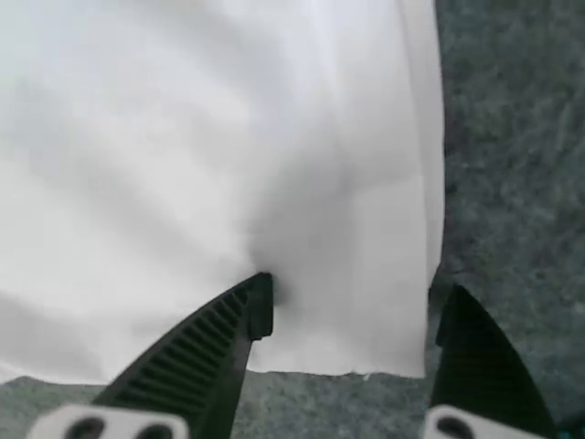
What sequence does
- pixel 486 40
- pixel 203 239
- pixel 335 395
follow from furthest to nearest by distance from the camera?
pixel 335 395, pixel 203 239, pixel 486 40

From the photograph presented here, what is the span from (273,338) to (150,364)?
1.98 inches

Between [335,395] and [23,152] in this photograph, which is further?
[335,395]

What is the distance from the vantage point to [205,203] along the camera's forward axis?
0.364ft

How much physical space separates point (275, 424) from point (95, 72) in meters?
0.129

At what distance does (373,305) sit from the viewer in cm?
12.5

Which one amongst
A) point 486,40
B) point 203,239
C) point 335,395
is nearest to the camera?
point 486,40

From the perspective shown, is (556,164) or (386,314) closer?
(556,164)

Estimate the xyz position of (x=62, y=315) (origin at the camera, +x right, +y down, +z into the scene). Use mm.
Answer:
(-76, 30, 131)

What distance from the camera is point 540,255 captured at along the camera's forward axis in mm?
116

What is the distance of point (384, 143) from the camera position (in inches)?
4.02

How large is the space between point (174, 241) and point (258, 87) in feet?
0.163

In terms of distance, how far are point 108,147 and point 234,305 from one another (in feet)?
0.169

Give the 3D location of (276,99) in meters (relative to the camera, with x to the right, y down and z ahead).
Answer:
(-0.006, -0.029, 0.099)

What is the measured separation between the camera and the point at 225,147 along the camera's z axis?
10.4 cm

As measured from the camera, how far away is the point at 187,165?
0.349 ft

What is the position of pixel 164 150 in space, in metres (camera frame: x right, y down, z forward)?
(-0.035, -0.018, 0.105)

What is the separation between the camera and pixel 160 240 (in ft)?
0.384

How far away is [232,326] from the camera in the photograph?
4.01 inches

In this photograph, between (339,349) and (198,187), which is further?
(339,349)

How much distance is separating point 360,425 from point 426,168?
0.100 m

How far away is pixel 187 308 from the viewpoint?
0.420ft

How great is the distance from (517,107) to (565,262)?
1.93 inches
